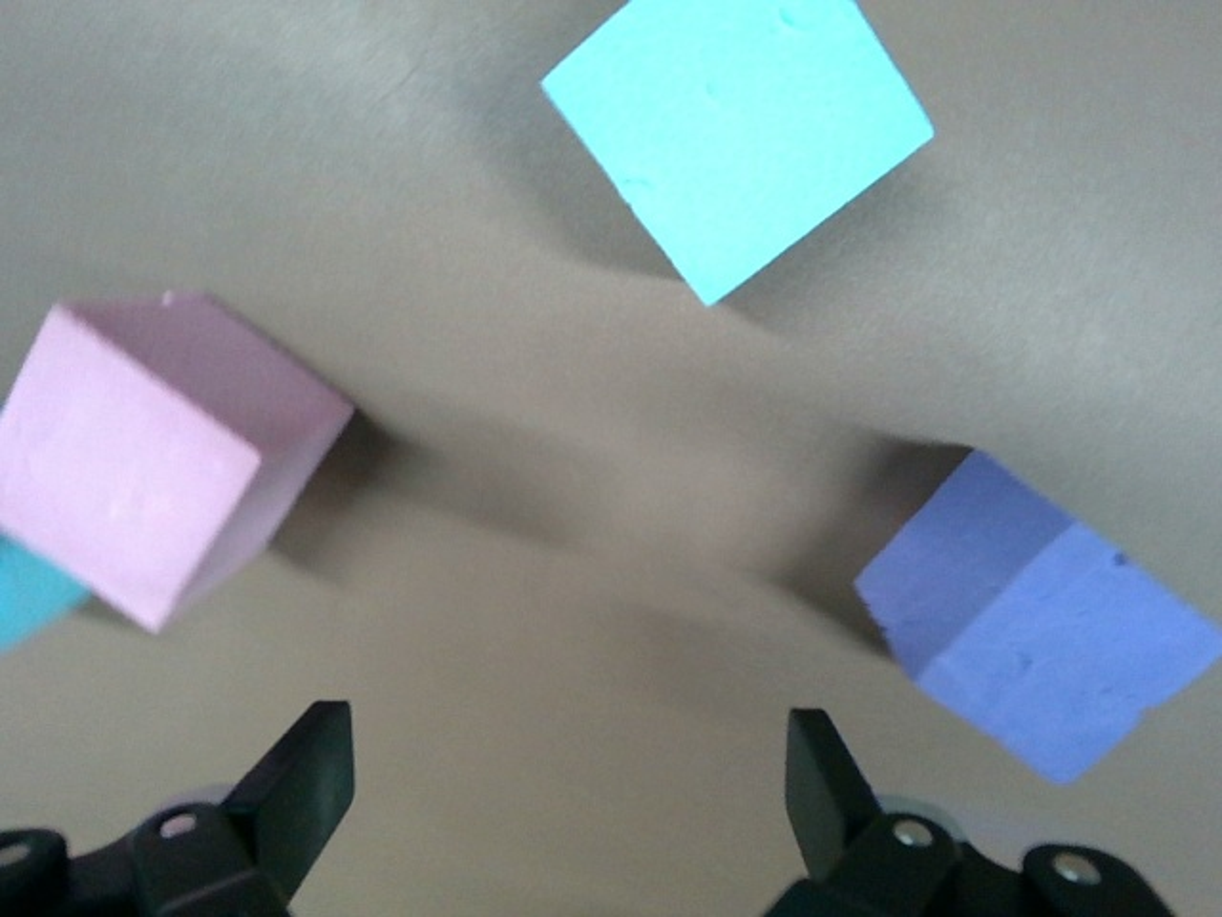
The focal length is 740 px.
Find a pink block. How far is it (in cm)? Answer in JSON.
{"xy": [163, 434], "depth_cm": 18.3}
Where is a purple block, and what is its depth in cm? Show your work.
Pixel: (1012, 612)
Opposite edges: (963, 715), (1099, 538)
Size in the image = sqrt((1099 - 963)**2 + (715 - 538)**2) = 223 px
Actual size ~ 5.9 cm
Depth = focal length * actual size / size in the image = 740 * 5.9 / 223 = 19.6 cm
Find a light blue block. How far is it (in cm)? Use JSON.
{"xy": [736, 119], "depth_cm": 15.5}
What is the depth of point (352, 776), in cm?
15.3
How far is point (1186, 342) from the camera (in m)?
0.224
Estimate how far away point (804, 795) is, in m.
0.135
